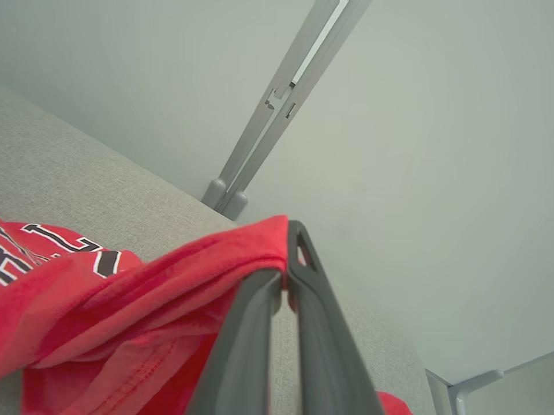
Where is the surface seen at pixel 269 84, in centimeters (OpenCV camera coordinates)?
(-1.5, -25.2, 58.0)

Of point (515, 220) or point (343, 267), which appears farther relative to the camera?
point (343, 267)

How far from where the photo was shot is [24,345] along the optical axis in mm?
146

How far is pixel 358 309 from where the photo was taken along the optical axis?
0.49 metres

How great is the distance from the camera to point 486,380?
2.908 feet

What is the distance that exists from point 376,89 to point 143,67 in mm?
486

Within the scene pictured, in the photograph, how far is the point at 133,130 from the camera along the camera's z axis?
26.80 inches

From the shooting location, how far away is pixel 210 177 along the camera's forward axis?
0.72 metres

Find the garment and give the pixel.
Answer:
(182, 276)

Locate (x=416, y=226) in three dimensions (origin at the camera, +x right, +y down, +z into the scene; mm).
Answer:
(343, 47, 703)

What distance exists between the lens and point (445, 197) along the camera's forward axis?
0.65m

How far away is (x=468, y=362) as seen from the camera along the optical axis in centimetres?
95.4

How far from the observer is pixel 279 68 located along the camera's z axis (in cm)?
56.3

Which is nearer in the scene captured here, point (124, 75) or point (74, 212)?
point (74, 212)

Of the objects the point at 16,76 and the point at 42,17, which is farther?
the point at 16,76

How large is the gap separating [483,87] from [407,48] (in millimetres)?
163

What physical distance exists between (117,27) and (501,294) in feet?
3.75

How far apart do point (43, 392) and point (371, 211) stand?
2.171 ft
